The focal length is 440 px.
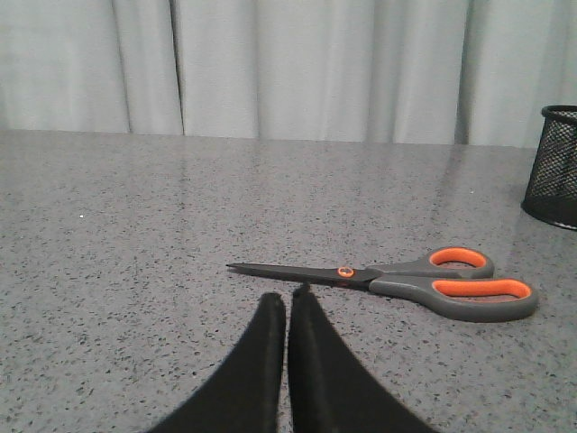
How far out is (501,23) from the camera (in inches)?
23.97

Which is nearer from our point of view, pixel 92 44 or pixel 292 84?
pixel 92 44

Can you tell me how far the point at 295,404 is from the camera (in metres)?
0.100

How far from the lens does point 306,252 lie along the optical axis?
0.342 metres

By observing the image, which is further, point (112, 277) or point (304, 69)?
point (304, 69)

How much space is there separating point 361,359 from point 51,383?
153mm

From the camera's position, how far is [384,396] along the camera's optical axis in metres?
0.071

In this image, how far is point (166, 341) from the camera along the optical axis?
0.242m

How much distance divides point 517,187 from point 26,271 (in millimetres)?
477

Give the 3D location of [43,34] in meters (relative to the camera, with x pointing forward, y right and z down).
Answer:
(0.565, -0.309, -0.206)

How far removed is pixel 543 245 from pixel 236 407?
374 mm

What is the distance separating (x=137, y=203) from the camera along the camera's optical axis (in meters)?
0.411

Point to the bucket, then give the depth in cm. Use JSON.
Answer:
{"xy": [552, 166], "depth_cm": 40.5}

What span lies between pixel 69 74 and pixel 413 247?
48.9 centimetres

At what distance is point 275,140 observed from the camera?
2.100 feet

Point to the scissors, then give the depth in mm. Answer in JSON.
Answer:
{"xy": [406, 282], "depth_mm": 287}

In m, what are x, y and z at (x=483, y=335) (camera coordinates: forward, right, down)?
(0.261, 0.113, 0.080)

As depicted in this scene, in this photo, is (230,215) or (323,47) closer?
(230,215)

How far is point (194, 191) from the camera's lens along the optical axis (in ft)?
1.455
